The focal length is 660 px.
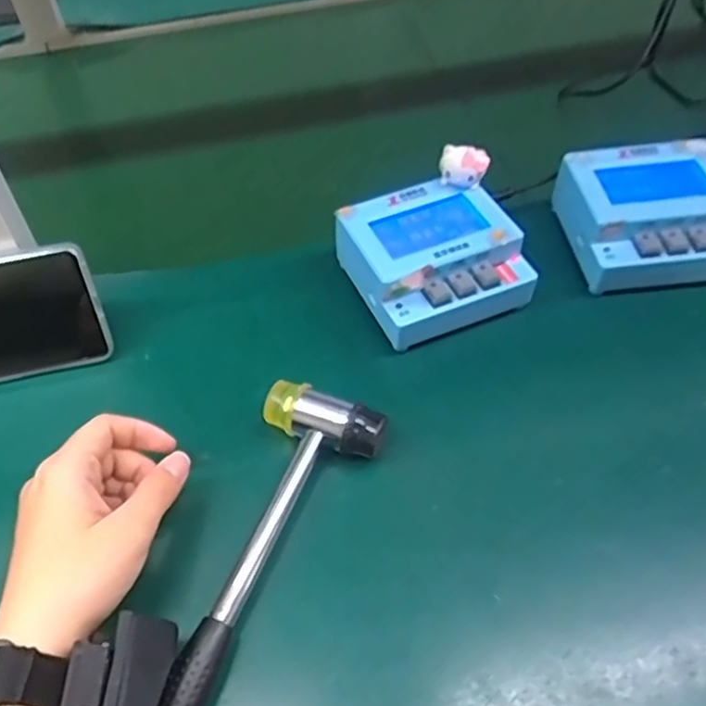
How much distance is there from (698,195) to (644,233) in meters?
0.048

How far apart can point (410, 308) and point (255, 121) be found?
548 mm

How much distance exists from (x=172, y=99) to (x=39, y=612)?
72.1cm

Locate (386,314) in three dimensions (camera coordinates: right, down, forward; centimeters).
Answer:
(2.1, -2.4, 42.3)

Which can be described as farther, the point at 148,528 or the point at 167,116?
the point at 167,116

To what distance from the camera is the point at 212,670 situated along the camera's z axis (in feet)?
0.965

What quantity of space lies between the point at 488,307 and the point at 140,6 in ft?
2.130

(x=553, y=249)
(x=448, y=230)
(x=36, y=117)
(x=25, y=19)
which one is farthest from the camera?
(x=36, y=117)

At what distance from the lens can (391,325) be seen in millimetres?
420

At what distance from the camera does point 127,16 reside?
0.805 metres

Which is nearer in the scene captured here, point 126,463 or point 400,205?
point 126,463

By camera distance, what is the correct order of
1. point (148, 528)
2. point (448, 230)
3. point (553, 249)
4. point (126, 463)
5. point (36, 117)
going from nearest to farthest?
point (148, 528)
point (126, 463)
point (448, 230)
point (553, 249)
point (36, 117)

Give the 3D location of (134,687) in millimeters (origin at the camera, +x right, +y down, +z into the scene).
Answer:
(-91, 139, 265)

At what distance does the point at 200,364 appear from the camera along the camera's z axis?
433 millimetres

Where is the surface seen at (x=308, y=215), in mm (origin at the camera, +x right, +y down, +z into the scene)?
(-63, -189, 922)

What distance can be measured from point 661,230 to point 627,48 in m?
0.220

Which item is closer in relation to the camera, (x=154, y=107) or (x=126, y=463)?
(x=126, y=463)

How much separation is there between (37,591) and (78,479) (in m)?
0.054

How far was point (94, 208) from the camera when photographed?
86.8cm

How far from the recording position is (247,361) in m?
0.437

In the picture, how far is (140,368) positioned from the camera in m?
0.431

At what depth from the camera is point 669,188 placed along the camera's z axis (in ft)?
1.540

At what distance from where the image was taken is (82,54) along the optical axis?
30.69 inches
